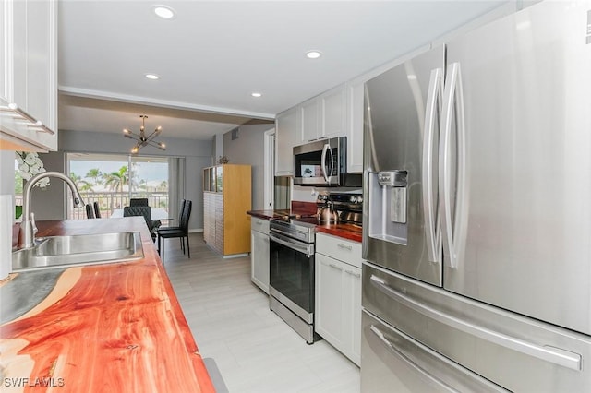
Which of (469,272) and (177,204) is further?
(177,204)

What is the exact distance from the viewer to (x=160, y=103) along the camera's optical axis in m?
3.41

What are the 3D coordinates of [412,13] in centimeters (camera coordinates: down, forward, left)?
(-103, 169, -65)

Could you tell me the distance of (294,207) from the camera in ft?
13.5

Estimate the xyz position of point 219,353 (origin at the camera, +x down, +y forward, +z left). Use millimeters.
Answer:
(1240, 2379, 600)

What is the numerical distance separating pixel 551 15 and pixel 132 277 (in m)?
1.74

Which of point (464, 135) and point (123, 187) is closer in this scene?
point (464, 135)

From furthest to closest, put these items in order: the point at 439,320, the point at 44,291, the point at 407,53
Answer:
the point at 407,53
the point at 439,320
the point at 44,291

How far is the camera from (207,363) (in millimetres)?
1550

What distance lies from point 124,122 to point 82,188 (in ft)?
8.84

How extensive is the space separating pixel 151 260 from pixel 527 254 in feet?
5.05

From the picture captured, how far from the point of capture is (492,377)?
3.65ft

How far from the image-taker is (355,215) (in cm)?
287

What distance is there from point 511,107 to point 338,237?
1.41 meters

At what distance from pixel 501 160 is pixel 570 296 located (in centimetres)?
47

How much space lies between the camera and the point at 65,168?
6781 millimetres

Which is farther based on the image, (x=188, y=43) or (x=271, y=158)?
(x=271, y=158)

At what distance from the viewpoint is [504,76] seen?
3.50 feet

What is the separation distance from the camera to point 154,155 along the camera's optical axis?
24.7ft

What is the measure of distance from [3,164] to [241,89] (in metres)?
1.95

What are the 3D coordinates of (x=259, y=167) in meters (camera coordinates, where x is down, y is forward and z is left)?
(-0.53, 5.48, 0.66)

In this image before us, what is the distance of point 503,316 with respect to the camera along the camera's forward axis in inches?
42.6

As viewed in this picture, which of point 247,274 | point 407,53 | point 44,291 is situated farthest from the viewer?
point 247,274
